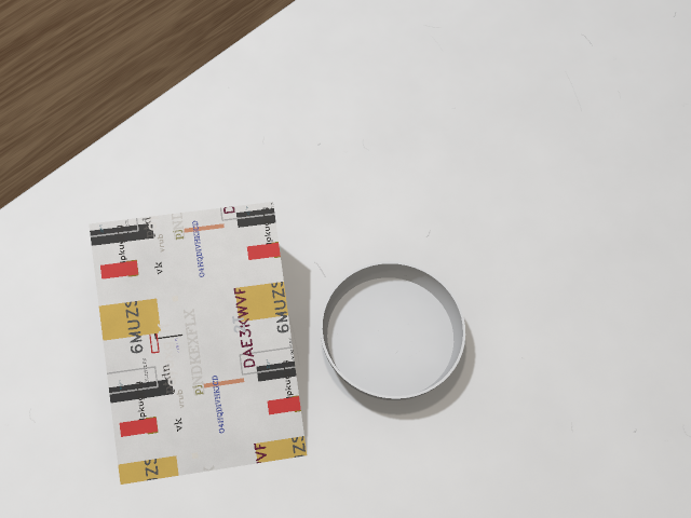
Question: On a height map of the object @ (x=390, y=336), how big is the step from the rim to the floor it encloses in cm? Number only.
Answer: 1.7

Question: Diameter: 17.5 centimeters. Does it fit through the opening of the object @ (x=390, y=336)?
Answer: No

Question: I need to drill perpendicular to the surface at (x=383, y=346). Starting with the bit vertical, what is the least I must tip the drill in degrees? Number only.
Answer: 0

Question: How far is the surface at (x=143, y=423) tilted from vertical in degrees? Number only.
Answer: 69

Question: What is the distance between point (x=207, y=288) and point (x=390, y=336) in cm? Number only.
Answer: 13.8

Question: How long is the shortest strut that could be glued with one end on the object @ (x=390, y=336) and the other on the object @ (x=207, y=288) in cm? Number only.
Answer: 2.1

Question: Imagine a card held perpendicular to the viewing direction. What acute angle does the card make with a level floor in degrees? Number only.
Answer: 25

